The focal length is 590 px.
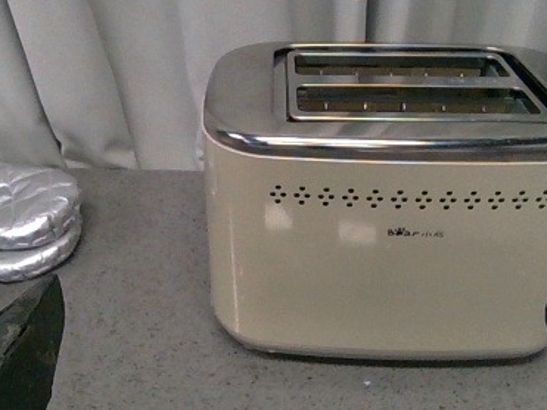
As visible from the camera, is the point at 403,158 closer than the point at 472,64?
Yes

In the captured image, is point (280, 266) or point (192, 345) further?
point (192, 345)

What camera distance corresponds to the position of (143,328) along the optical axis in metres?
0.44

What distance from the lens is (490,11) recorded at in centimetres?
54.9

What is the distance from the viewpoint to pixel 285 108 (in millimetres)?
339

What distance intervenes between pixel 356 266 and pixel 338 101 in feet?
0.33

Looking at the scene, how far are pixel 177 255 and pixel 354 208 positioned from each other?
220 mm

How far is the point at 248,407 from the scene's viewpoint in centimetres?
38.6

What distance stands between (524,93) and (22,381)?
349mm

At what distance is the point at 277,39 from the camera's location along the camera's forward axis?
0.54 metres

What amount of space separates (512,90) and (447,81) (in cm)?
3.9

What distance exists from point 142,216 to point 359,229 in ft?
0.89

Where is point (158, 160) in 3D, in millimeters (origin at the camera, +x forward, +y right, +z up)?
(631, -125, 49)

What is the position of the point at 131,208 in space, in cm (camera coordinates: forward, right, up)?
(55.7, -13.5, -0.3)

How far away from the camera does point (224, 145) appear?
1.061ft

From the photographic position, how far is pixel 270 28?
531mm

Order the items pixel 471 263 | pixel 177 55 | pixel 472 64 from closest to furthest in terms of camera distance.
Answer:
1. pixel 471 263
2. pixel 472 64
3. pixel 177 55

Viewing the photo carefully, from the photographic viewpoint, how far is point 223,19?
1.696 feet

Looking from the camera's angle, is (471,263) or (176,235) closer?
(471,263)

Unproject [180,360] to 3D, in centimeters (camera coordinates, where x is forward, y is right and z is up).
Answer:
(41.4, -6.5, -10.7)

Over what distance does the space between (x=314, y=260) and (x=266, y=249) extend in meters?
0.03

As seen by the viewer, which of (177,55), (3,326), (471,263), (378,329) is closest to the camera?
(3,326)

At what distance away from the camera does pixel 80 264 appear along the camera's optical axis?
49.3 cm
